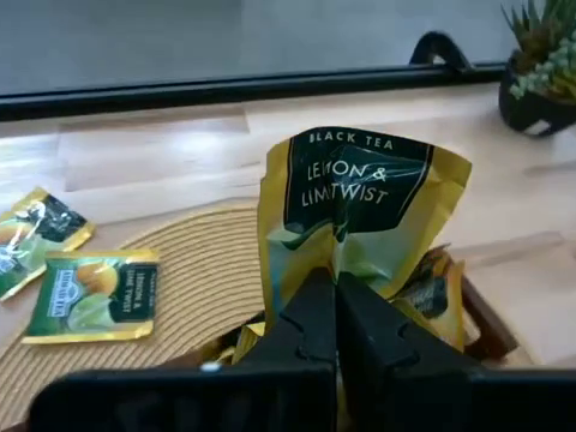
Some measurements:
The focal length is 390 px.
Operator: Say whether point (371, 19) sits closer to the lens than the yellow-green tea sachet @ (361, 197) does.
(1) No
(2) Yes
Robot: (1)
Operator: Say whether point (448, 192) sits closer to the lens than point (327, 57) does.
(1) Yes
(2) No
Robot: (1)
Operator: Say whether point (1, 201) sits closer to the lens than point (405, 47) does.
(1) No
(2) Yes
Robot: (2)
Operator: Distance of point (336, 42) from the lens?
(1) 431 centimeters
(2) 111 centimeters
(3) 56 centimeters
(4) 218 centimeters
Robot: (4)
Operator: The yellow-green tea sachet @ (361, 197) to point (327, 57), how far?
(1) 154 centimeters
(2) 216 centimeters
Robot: (2)
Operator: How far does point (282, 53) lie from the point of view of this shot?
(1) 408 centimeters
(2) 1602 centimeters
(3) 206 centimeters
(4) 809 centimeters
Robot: (3)
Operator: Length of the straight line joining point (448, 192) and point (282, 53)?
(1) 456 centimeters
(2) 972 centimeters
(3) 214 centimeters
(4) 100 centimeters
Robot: (3)
